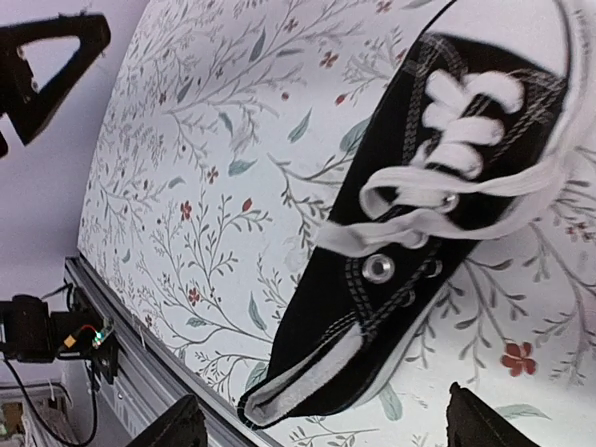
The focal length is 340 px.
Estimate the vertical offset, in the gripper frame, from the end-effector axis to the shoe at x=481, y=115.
81 millimetres up
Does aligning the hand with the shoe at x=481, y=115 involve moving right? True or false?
true
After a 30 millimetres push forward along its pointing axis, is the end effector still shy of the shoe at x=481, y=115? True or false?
true
